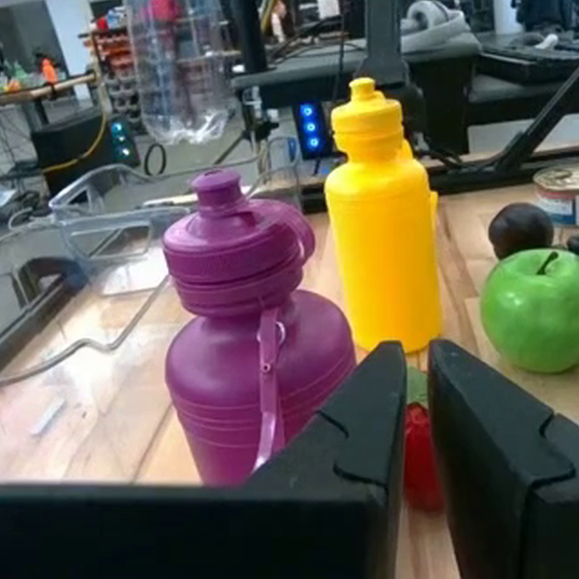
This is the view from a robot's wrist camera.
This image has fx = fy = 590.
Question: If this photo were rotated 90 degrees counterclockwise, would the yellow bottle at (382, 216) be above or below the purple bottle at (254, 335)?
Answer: above

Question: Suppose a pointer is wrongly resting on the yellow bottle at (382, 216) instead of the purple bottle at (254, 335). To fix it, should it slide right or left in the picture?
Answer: left

